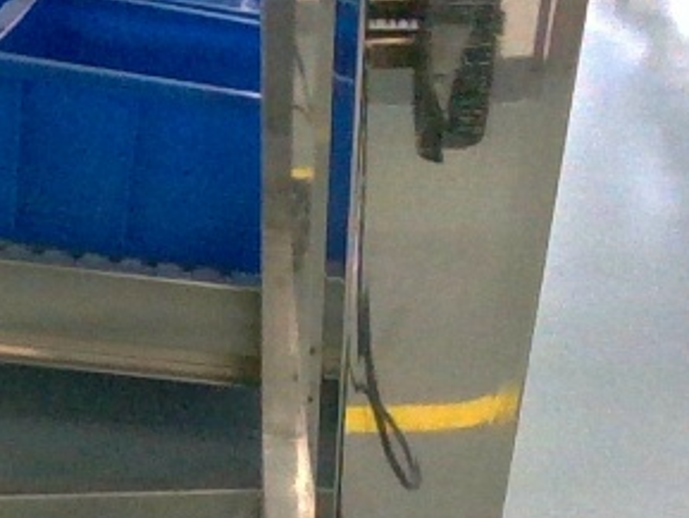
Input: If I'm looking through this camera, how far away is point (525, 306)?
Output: roughly 19.3 centimetres
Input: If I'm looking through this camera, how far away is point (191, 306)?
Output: roughly 87.0 centimetres
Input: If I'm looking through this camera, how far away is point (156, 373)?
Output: roughly 89.3 centimetres
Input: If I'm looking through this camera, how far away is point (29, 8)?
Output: roughly 98.2 centimetres
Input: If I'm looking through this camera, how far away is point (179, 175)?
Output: roughly 87.4 centimetres
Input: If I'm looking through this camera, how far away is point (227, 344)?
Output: roughly 89.2 centimetres
